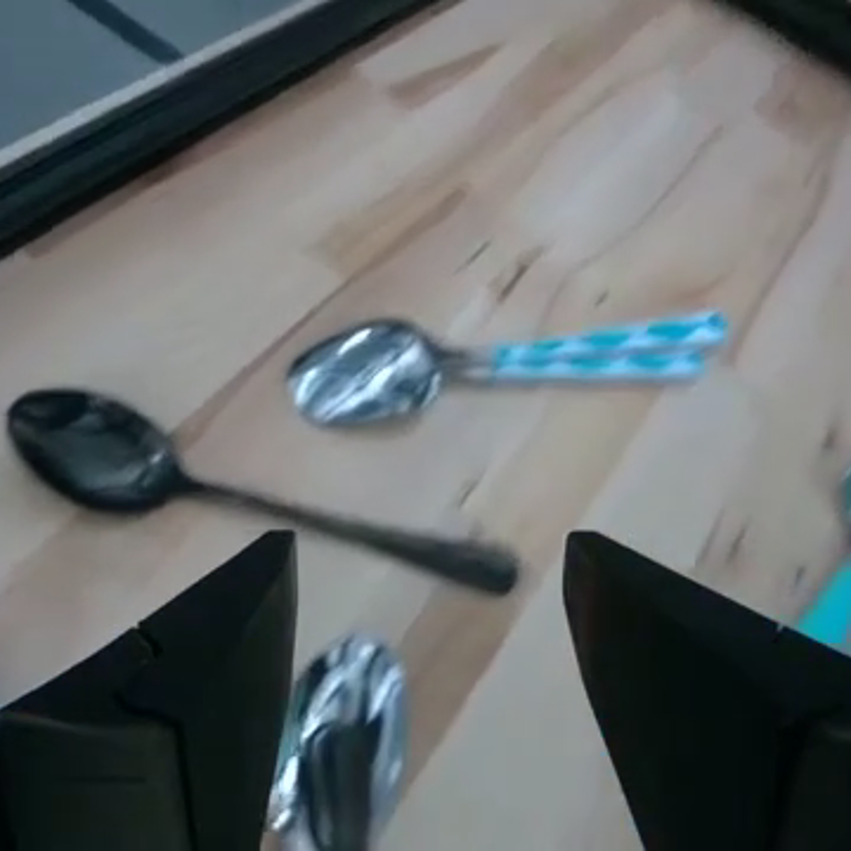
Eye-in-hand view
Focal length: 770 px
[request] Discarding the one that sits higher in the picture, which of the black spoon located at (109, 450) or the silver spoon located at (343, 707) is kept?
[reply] The silver spoon
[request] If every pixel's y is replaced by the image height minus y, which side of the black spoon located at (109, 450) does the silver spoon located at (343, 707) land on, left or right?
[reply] Right
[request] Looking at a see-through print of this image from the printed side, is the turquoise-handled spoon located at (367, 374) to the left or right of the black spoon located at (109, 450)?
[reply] Right
